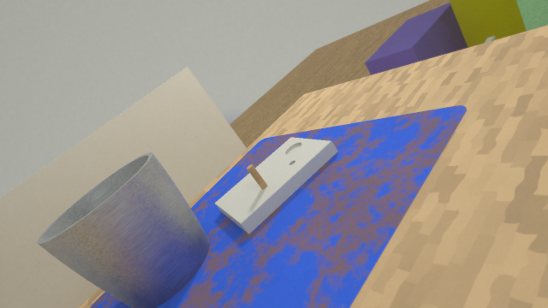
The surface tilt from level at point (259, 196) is 0 deg.
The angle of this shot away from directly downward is 71 deg.
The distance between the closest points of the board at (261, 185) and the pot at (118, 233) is 2.7 cm.
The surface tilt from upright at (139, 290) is 9 deg.
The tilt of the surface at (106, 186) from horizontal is 87 deg.
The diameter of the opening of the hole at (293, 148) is 2.2 cm.
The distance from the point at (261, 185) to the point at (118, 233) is 13.6 cm.
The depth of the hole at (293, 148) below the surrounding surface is 0.3 cm.
